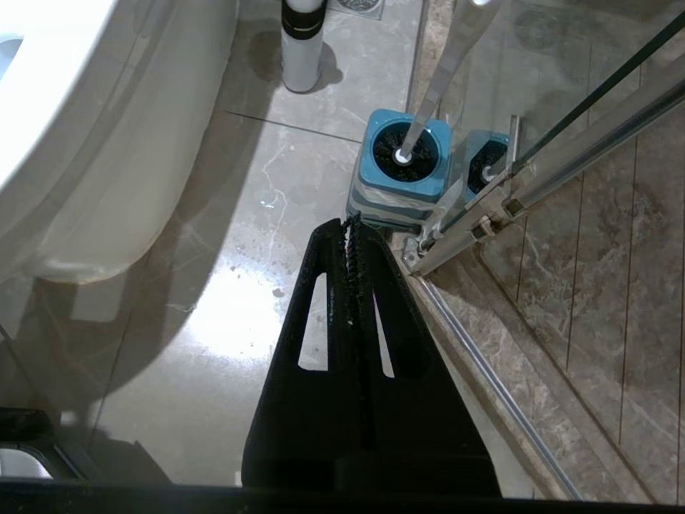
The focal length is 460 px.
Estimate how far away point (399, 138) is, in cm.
54.1
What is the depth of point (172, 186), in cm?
63.1
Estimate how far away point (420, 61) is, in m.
0.697
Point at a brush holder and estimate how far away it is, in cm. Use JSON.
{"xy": [405, 167], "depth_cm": 52.8}
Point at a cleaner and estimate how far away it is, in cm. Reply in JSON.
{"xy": [302, 41], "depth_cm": 60.5}
